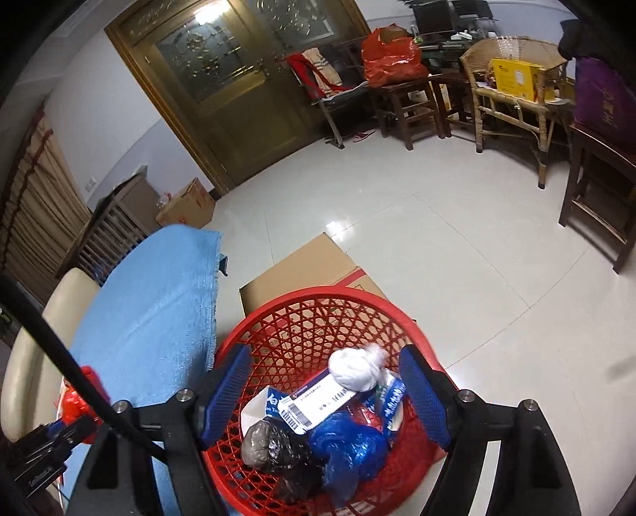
In the real world, how wide is the white crumpled wad? Answer in centimeters. Reply in plain English.
Maybe 5.8 cm.
Work out how far the white crumpled wad is from the camera's viewpoint. Answer in centimeters. Reply in plain English.
23.1 cm or so.
